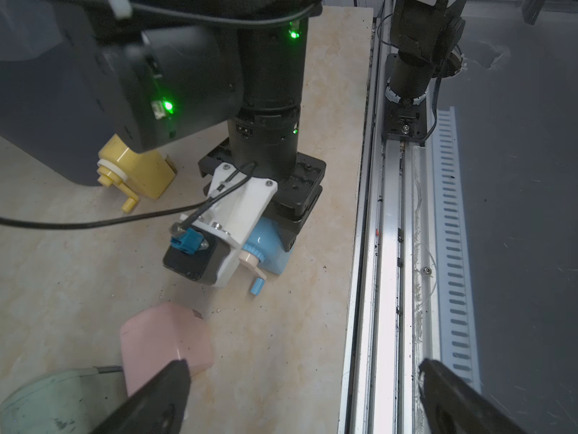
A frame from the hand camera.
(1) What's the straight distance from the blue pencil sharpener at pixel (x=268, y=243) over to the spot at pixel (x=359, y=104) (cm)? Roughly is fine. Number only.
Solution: 31
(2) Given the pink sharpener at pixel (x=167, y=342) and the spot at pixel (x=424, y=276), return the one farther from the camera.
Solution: spot at pixel (x=424, y=276)
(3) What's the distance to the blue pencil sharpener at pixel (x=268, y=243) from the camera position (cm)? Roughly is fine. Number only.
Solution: 26
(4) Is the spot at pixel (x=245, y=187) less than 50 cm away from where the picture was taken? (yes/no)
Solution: Yes
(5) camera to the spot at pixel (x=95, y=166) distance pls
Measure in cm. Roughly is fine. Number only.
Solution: 36
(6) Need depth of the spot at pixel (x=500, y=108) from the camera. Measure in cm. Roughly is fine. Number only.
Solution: 41
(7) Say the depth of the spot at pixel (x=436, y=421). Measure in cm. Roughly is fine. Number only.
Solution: 8
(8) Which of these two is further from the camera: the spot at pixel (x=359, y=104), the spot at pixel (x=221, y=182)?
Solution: spot at pixel (x=359, y=104)
